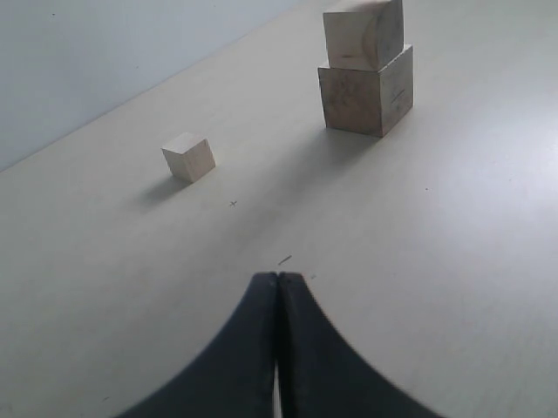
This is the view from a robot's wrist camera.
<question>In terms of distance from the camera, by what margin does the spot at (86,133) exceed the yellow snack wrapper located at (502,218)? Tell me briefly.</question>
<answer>I'd need a view that shows the yellow snack wrapper, and this one doesn't.</answer>
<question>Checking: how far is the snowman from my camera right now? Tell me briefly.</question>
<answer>This photo doesn't show any snowman.</answer>
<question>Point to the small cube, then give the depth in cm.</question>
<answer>(189,157), 46.3cm</answer>
